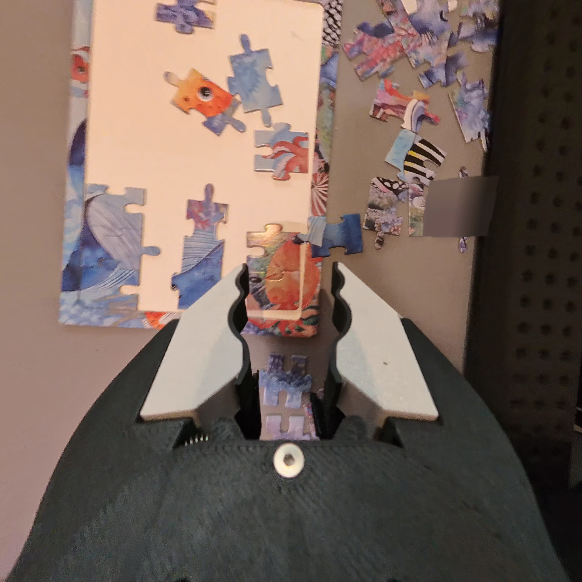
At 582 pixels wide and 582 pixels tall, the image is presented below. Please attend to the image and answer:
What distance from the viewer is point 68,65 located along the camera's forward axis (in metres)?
0.198

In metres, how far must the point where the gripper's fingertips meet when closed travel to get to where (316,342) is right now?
0.094

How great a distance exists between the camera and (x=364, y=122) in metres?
0.216

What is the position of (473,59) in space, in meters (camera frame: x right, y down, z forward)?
(0.164, -0.207, 0.219)

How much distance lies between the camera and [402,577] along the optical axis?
0.119ft

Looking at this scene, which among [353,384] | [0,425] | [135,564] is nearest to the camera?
[135,564]

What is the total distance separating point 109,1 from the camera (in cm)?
19.9

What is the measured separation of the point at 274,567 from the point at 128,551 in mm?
23

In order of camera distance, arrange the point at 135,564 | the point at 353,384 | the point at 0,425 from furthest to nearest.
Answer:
the point at 0,425
the point at 353,384
the point at 135,564

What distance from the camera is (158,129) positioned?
0.670 feet

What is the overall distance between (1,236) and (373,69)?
343 mm

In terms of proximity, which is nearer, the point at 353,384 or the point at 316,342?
the point at 353,384

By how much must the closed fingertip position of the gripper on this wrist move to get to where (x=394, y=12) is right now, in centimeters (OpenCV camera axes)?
(9.0, -22.7, 6.1)

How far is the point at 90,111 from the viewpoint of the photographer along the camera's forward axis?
200 millimetres

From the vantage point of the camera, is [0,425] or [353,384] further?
[0,425]

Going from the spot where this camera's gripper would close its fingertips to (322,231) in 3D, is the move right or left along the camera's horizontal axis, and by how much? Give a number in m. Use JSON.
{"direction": "right", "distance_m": 0.027}

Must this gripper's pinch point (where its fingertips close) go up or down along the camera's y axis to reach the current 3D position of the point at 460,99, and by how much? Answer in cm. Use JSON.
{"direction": "up", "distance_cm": 15.6}

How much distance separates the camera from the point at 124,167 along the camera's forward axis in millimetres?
204

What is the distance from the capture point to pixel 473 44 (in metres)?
0.218

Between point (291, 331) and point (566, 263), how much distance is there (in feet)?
0.794

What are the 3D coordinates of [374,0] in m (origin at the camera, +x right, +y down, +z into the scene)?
(0.073, -0.254, 0.213)

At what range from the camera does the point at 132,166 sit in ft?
0.669

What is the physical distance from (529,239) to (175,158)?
307mm

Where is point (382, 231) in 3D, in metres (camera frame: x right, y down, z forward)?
(0.082, -0.053, 0.218)

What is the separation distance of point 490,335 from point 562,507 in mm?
151

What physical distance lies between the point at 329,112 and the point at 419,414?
24.0cm

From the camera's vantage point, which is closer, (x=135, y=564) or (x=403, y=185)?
(x=135, y=564)
